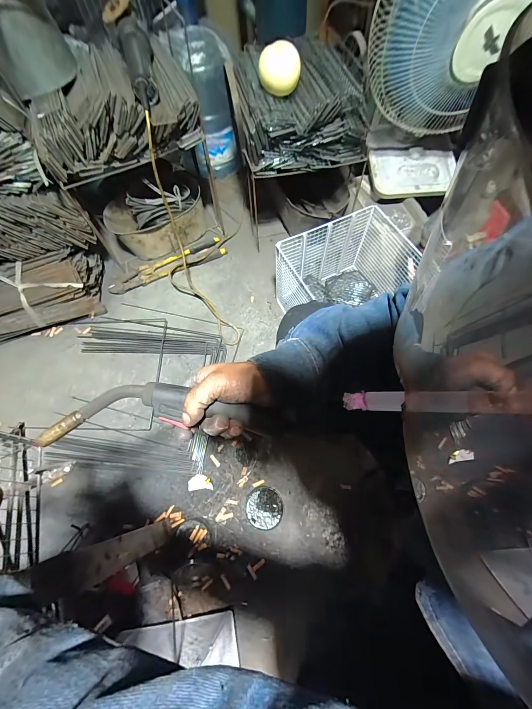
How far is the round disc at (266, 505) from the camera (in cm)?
70.8
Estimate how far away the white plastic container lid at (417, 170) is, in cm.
83.9
